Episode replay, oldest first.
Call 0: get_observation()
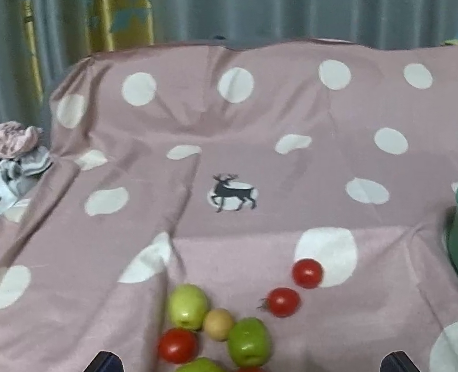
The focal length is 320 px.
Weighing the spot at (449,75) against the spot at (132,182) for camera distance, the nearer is the spot at (132,182).
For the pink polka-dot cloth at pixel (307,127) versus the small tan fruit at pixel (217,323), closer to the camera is the small tan fruit.
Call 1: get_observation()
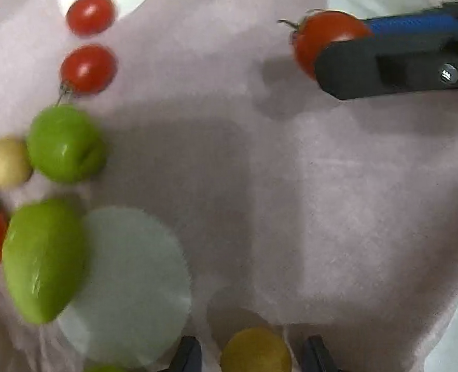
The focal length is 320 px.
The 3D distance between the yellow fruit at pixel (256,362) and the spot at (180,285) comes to 4.7 cm.
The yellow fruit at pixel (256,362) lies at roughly 9.2 cm from the camera.
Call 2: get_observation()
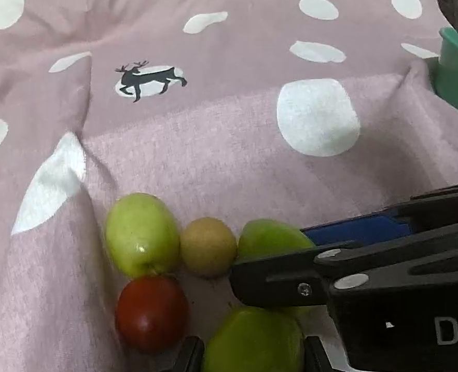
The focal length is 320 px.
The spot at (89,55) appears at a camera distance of 39.2 cm.
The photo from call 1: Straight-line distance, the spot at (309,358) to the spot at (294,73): 12.9 cm.
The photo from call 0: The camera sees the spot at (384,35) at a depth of 97.8 cm.
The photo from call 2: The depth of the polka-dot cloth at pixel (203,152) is 19.6 cm.
